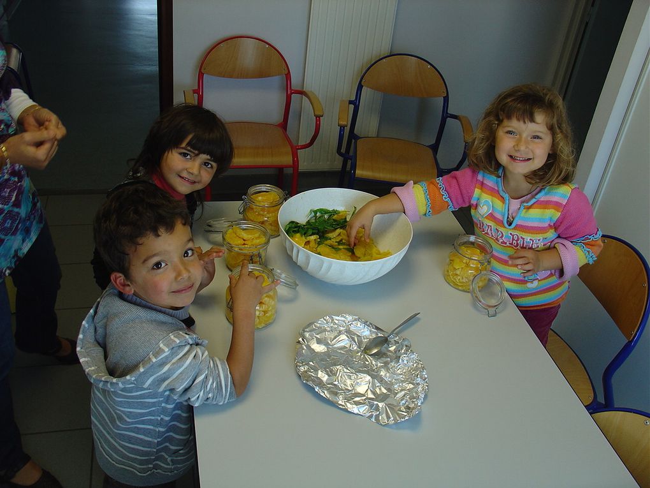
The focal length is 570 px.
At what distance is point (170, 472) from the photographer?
1.21 metres

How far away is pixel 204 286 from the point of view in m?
1.34

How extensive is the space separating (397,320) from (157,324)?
536 mm

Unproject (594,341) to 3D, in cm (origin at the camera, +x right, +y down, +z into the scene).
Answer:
(93, 34, 197)

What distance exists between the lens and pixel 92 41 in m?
4.69

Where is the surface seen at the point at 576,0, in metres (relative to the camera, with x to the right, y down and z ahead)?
(1.35, -1.31, 3.08)

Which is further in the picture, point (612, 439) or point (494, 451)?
point (612, 439)

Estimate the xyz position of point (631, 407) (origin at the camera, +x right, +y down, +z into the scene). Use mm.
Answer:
(968, 516, 1811)

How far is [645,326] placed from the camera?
1729mm

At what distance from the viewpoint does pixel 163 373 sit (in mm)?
996

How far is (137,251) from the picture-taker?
1.07 metres

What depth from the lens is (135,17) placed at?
537 centimetres

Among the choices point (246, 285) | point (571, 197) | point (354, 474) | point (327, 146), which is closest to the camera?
point (354, 474)

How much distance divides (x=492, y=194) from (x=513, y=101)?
0.84 feet

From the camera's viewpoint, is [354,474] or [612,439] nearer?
[354,474]

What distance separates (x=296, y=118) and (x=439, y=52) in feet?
2.85

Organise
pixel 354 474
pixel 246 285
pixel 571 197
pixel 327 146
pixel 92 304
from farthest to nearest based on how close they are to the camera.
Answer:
pixel 327 146 → pixel 92 304 → pixel 571 197 → pixel 246 285 → pixel 354 474

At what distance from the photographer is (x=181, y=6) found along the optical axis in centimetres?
271

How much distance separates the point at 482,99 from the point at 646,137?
1.63 m

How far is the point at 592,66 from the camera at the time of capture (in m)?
3.26

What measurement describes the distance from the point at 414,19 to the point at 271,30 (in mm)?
769

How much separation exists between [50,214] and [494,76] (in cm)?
249

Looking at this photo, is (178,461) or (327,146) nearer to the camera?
(178,461)
